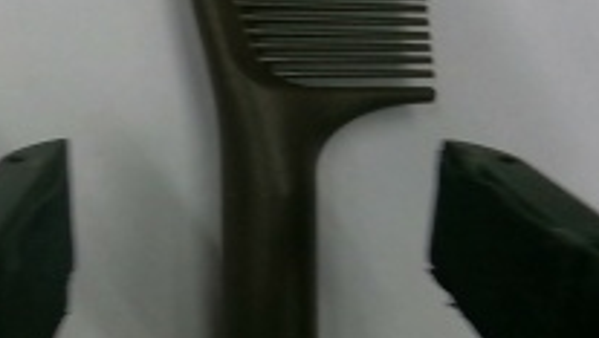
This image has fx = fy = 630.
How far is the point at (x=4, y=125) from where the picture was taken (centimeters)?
11.3 cm.
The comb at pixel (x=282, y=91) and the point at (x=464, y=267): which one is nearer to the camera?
The point at (x=464, y=267) is closer.
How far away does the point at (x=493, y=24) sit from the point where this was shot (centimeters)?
The point at (x=493, y=24) sits about 14.1 cm away.
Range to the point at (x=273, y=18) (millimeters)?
120 mm.
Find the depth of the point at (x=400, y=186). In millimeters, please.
Maybe 138 mm.
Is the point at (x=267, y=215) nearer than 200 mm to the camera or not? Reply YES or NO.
YES.
